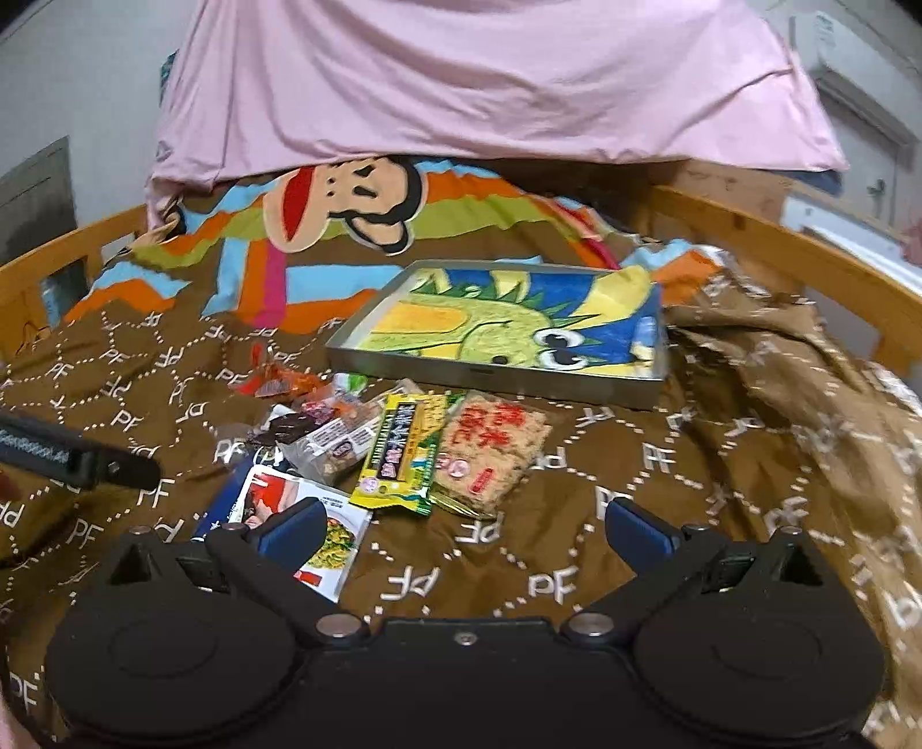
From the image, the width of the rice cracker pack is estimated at 7.3cm.
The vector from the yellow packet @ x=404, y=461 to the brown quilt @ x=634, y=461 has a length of 17.2cm.
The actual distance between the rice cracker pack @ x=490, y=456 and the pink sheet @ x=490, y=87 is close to 71.1cm.
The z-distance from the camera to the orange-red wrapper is 40.8cm.
